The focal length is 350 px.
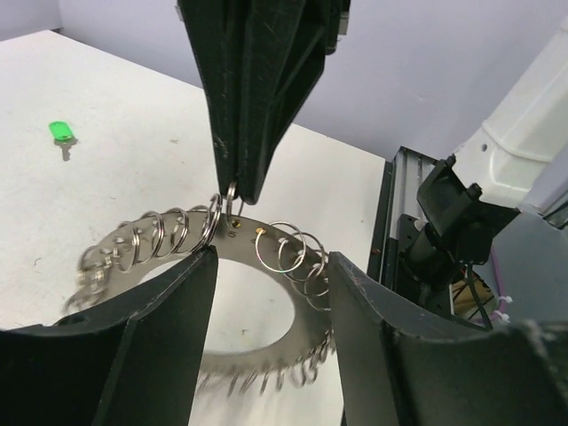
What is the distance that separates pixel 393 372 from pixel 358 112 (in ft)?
2.10

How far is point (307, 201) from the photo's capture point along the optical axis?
1.609 ft

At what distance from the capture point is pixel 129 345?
0.07 metres

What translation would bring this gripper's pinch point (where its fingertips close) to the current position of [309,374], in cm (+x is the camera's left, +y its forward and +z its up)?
(-3.0, 16.7, -12.7)

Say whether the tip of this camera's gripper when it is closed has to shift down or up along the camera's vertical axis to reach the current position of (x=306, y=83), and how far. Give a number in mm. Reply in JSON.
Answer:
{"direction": "up", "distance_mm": 77}

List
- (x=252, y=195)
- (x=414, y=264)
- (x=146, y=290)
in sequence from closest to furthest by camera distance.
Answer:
(x=146, y=290) → (x=252, y=195) → (x=414, y=264)

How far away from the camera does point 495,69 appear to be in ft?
1.78

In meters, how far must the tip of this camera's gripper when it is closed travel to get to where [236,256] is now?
0.01

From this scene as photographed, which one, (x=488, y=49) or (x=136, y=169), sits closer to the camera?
(x=136, y=169)

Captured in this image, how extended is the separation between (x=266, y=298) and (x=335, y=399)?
0.375 feet

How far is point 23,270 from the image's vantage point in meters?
0.32

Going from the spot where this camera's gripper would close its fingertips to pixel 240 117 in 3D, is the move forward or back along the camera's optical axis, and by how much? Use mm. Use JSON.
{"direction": "back", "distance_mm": 24}

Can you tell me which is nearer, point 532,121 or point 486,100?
point 532,121

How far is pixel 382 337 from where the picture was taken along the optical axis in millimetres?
68

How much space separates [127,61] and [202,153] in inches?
12.09

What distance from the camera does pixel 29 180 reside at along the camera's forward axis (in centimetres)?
39.7

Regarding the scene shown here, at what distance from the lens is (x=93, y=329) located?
6.3 cm

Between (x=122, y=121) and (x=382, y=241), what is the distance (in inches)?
16.50

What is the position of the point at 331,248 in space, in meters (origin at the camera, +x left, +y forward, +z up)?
(-0.062, 0.437, -0.040)

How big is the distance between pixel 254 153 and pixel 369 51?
54.1 cm

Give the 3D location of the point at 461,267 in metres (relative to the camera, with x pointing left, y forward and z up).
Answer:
(-0.207, 0.401, -0.058)

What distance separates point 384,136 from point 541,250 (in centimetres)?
32.1

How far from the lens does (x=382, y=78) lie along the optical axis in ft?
1.97

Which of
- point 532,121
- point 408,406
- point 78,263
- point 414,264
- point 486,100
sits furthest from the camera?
point 486,100

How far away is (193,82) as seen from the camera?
0.71 m

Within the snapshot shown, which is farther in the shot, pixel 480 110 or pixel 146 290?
pixel 480 110

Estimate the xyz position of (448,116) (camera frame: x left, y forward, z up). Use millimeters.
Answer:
(-292, 608, 176)
